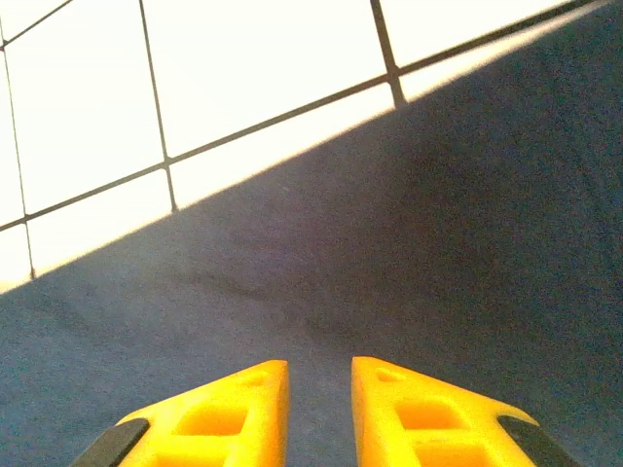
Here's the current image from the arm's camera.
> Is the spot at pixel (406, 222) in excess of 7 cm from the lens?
Yes.
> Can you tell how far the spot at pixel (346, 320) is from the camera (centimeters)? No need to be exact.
Approximately 13 cm.
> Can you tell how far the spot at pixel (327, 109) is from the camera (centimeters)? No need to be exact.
That's 14 cm.
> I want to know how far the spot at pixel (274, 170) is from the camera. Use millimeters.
The camera is 144 mm from the spot at pixel (274, 170).
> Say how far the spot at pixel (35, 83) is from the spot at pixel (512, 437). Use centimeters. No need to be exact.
Roughly 25 cm.
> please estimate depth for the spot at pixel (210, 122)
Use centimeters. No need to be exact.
Roughly 16 cm from the viewpoint.
